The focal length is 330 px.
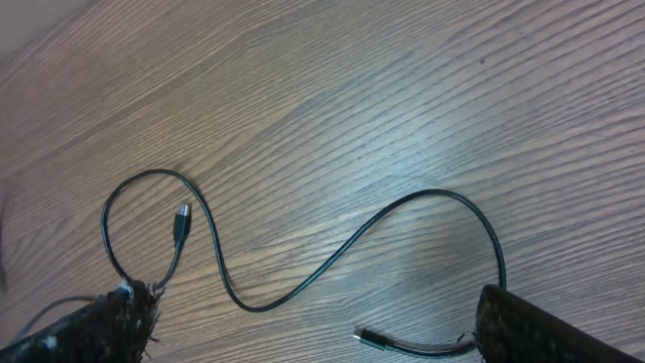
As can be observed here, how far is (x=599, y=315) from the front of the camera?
0.254 m

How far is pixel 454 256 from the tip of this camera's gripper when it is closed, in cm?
22.6

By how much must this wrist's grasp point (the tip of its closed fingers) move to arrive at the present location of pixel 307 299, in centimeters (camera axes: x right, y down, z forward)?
(-1.1, 8.1, 22.2)

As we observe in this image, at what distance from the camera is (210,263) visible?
348 millimetres

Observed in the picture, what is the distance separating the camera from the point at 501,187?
0.279 m

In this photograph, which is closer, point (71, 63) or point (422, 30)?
point (422, 30)

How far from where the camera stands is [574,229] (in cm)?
26.2

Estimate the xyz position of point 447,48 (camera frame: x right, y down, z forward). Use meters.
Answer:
(0.118, -0.121, 0.299)

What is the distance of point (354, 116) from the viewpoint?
1.045 ft

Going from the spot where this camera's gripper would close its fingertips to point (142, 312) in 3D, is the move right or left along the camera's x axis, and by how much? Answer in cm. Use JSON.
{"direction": "left", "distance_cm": 4.8}

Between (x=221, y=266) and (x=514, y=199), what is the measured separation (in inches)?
11.28

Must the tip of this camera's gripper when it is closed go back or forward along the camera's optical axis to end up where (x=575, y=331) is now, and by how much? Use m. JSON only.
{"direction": "back", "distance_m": 0.028}

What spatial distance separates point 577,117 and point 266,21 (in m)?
0.308

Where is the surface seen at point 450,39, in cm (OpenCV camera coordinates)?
(12.1, -12.9, 29.9)

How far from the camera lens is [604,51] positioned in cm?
26.6

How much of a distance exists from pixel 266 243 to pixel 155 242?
0.449 ft

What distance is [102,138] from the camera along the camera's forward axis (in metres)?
0.403

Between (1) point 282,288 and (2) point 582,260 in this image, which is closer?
(2) point 582,260

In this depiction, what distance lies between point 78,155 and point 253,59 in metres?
0.262

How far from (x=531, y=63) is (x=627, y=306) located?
20.7 centimetres

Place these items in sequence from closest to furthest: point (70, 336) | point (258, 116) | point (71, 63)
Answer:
point (70, 336) → point (258, 116) → point (71, 63)

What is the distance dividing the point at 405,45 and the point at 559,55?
5.07 inches

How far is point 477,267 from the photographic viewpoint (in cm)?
27.9

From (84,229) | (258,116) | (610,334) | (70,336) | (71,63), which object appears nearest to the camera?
(70,336)

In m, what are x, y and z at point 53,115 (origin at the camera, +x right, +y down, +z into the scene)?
(-0.352, -0.086, 0.428)

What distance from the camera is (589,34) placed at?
0.885 feet

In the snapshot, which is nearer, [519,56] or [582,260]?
[582,260]
